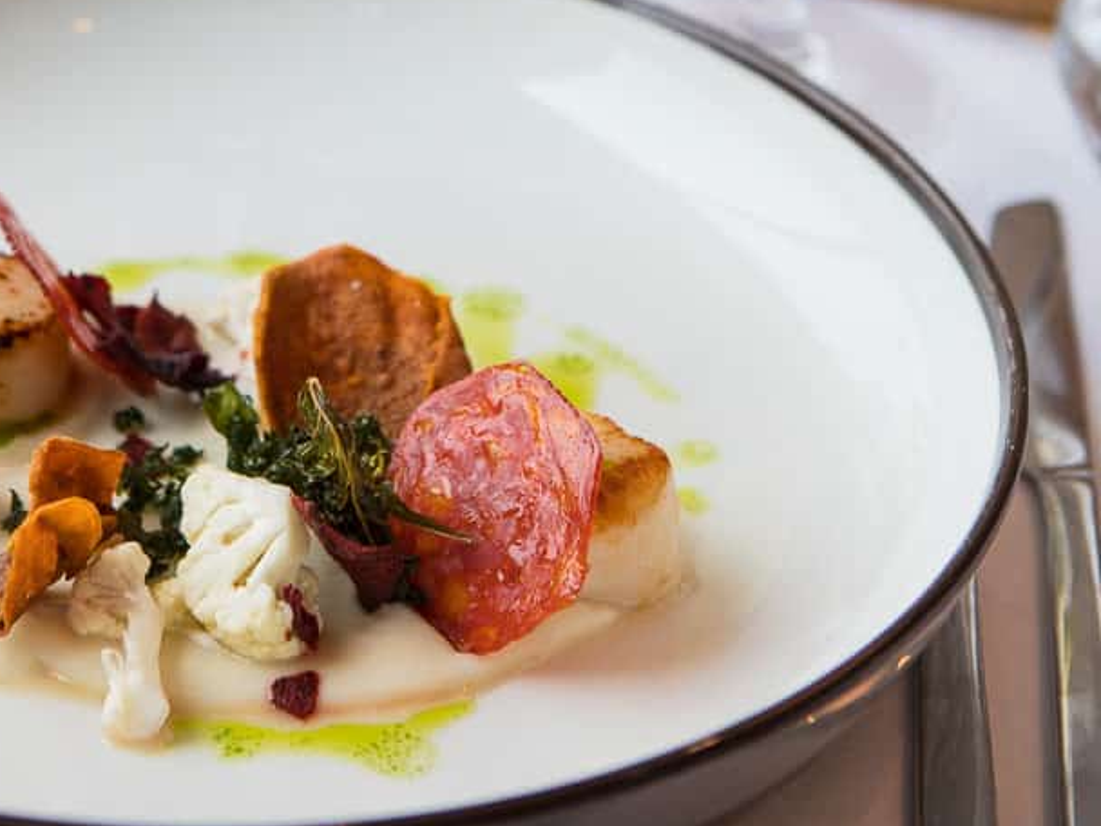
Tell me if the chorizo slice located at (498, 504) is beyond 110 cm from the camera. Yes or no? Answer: No
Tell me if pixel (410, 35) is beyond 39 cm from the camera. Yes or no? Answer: Yes
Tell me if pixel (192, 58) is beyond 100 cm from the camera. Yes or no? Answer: No
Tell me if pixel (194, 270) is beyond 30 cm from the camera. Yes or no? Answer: Yes
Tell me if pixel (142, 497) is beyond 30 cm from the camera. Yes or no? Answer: Yes
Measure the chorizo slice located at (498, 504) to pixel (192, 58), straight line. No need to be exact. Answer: Approximately 19 cm
